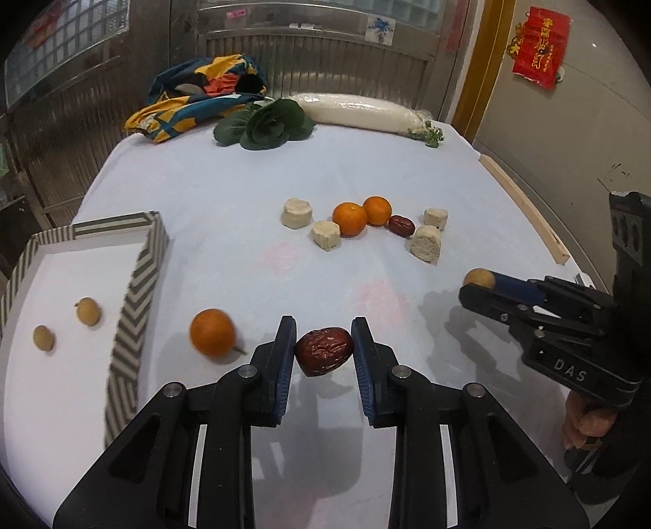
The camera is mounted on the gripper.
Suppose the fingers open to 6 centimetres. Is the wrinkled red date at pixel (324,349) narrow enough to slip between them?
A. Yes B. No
A.

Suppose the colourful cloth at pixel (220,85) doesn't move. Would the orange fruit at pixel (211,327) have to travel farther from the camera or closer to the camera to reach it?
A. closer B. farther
B.

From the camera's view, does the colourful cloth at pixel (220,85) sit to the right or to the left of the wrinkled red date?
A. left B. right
A.

